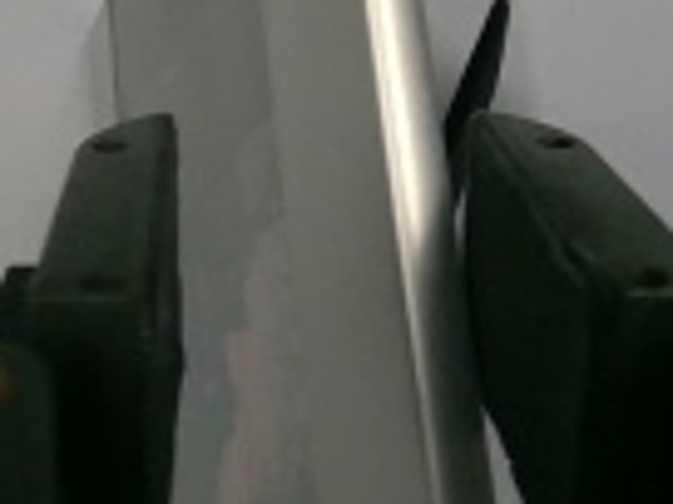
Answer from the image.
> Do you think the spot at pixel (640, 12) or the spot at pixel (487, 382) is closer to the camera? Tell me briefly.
The nearer one is the spot at pixel (487, 382).
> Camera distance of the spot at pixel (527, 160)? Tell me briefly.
About 9.2 centimeters from the camera.
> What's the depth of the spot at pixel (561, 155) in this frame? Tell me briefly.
It's 9.3 centimeters away.
